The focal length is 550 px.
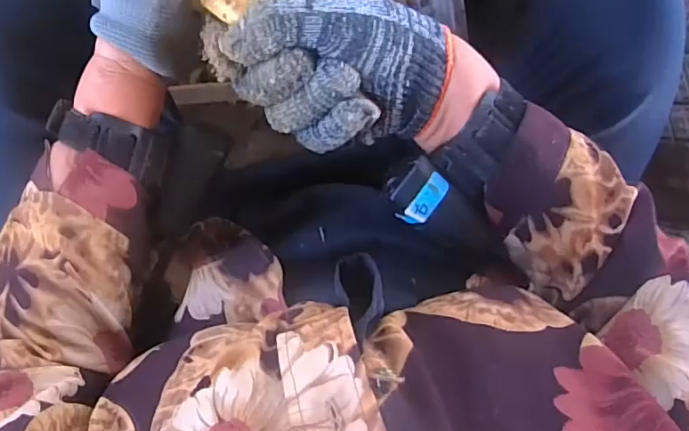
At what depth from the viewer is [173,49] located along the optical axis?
0.286 meters

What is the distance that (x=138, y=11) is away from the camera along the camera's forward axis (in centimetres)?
26.1

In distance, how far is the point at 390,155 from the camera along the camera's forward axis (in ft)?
1.090

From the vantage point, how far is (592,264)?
28.7 cm

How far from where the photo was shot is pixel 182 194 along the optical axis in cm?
32.2

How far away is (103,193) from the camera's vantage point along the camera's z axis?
0.283 m

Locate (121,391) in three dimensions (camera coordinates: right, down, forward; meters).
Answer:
(-0.105, 0.090, 0.247)

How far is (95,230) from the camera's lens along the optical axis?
0.933 ft

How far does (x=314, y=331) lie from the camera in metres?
0.234

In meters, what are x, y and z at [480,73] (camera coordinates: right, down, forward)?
(0.079, -0.074, 0.293)

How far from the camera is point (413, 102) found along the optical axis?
29.2 cm

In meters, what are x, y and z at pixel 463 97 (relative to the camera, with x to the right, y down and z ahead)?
(0.068, -0.061, 0.291)
